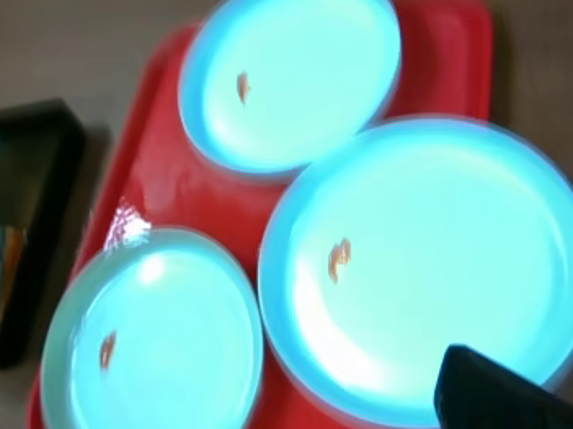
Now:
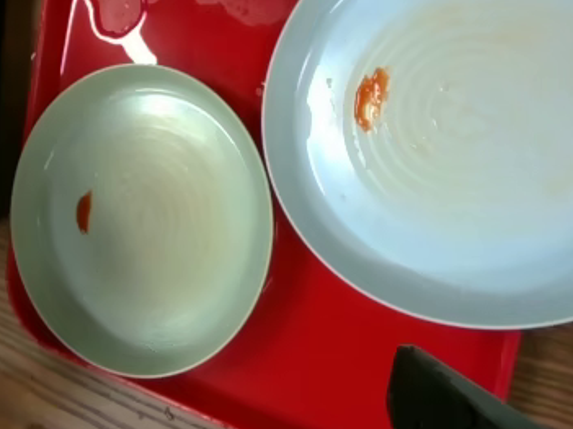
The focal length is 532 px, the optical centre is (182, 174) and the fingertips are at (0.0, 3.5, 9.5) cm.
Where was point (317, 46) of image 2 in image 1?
[300, 221]
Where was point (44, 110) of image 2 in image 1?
[89, 262]
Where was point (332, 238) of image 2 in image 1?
[308, 363]
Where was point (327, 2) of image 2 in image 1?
[307, 192]
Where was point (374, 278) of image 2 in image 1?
[340, 395]
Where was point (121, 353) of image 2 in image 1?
out of view
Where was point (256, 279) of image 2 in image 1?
[245, 403]
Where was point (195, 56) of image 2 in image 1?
[211, 229]
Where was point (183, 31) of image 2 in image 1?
[204, 212]
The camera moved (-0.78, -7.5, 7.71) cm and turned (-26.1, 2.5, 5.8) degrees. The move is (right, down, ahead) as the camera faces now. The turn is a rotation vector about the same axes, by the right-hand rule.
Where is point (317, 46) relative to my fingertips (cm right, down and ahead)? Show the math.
Match in image 1: (300, 221)
Lens distortion: small
With the camera's turn undone = (300, 221) rotated by (26.1, -2.5, -5.8) degrees = (275, -42)
Parallax in y = -42 - 46 = -88 px
Pixels from centre = -42 - 174 = -216 px
Depth = (focal length * move down - pixels from centre * move ahead) / parallax = (532 * (-7.5) - (-216) * 7.71) / (-88) = (-3990 - (-1665.36)) / (-88) = -2324.64 / (-88) = 26.4 cm
Right of the camera = (x - centre x) * depth / focal length = (317 - 182) * 26.4 / 532 = 6.7 cm
Down from the camera = (y - centre y) * depth / focal length = (46 - 174) * 26.4 / 532 = -6.4 cm
Offset = (right, down, depth) - fingertips = (6.7, -6.4, 26.4) - (0.0, 3.5, 9.5) = (6.7, -9.9, 16.9) cm
Between the fingers? no
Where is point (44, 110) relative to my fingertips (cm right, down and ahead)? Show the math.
Match in image 1: (89, 262)
Lens distortion: small
With the camera's turn undone = (89, 262) rotated by (26.1, -2.5, -5.8) degrees = (59, 25)
Parallax in y = 25 - 110 = -85 px
Pixels from centre = 25 - 174 = -149 px
Depth = (focal length * move down - pixels from centre * move ahead) / parallax = (532 * (-7.5) - (-149) * 7.71) / (-85) = (-3990 - (-1148.79)) / (-85) = -2841.21 / (-85) = 33.4 cm
Right of the camera = (x - centre x) * depth / focal length = (44 - 182) * 33.4 / 532 = -8.7 cm
Down from the camera = (y - centre y) * depth / focal length = (110 - 174) * 33.4 / 532 = -4.0 cm
Offset = (right, down, depth) - fingertips = (-8.7, -4.0, 33.4) - (0.0, 3.5, 9.5) = (-8.7, -7.5, 23.9) cm
Between the fingers? no
